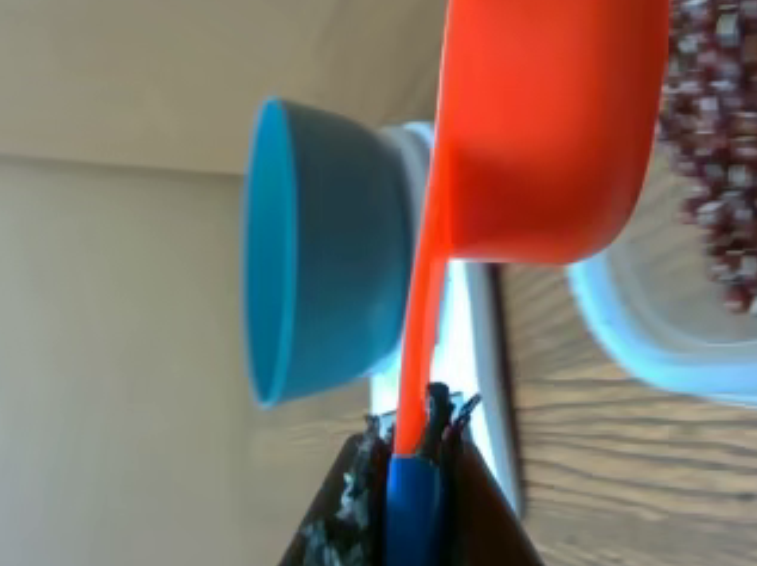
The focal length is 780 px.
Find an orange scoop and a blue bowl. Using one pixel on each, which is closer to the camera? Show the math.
Orange scoop: at (552, 63), depth ≈ 9.6 cm
Blue bowl: at (325, 199), depth ≈ 36.1 cm
Comparison: 9.6 < 36.1
Closer to the camera: orange scoop
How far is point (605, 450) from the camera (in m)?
0.30
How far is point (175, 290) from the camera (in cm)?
118.3
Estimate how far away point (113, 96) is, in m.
0.92
